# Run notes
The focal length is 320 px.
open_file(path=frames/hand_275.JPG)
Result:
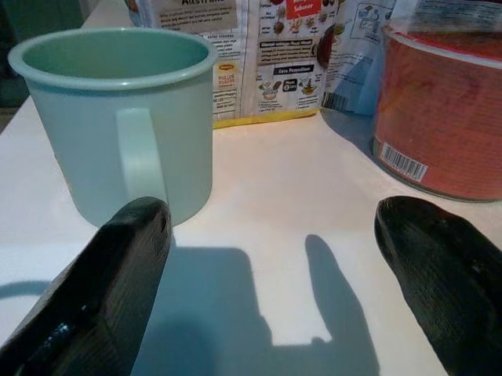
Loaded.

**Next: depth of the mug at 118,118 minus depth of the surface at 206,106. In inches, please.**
-1

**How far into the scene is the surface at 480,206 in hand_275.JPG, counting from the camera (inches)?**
7

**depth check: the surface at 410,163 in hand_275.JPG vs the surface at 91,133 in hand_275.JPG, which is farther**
surface at 410,163 in hand_275.JPG

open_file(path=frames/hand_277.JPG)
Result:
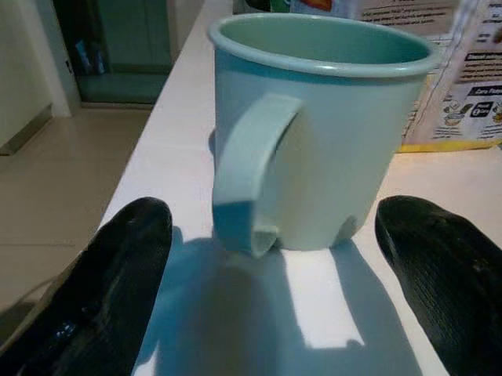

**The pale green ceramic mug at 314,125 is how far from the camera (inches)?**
4

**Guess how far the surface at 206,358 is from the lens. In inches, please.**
4

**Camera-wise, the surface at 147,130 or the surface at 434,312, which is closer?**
surface at 434,312

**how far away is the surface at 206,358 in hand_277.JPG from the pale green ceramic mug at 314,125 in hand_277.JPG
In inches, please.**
3

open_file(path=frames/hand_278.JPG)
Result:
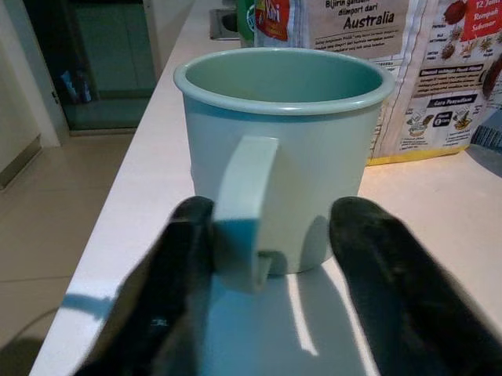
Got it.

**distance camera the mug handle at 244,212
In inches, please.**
3

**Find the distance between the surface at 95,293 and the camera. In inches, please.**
5

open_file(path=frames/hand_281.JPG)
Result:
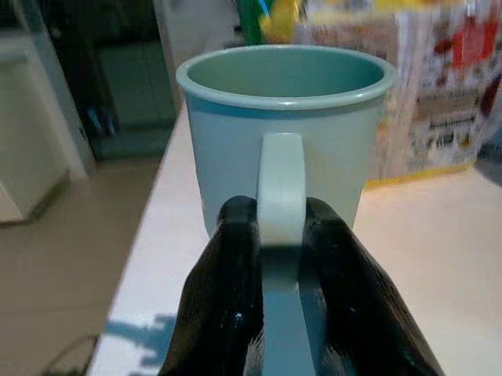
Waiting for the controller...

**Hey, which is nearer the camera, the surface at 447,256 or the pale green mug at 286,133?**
pale green mug at 286,133

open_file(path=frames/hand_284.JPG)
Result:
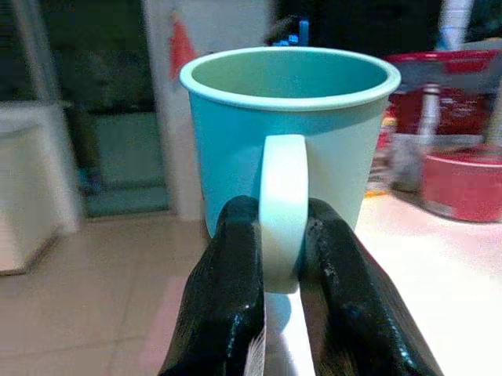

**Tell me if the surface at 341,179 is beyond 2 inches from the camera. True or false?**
True

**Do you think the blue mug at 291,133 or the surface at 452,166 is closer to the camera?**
blue mug at 291,133

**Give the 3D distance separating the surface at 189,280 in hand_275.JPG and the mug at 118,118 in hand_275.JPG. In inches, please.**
3

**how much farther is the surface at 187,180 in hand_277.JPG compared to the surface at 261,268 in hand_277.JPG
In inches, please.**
2

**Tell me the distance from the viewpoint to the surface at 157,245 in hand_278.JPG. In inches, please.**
3

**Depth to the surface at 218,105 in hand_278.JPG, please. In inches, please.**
4

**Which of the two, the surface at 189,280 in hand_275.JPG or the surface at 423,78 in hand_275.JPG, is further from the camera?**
surface at 423,78 in hand_275.JPG

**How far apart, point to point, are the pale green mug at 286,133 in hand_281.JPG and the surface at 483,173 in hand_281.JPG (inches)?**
8

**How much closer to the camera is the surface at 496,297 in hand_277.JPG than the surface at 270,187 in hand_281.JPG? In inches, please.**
1

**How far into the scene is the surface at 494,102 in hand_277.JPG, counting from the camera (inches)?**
7

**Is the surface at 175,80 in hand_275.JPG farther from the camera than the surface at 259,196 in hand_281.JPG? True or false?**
True

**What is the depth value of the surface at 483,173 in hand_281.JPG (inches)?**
9

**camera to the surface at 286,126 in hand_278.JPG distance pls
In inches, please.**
4

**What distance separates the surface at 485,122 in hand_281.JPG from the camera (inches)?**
9

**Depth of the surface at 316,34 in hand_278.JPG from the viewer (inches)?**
6

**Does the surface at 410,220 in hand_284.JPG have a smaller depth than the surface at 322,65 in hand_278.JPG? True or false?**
False

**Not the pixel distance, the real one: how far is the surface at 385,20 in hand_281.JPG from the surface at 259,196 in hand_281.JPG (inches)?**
6

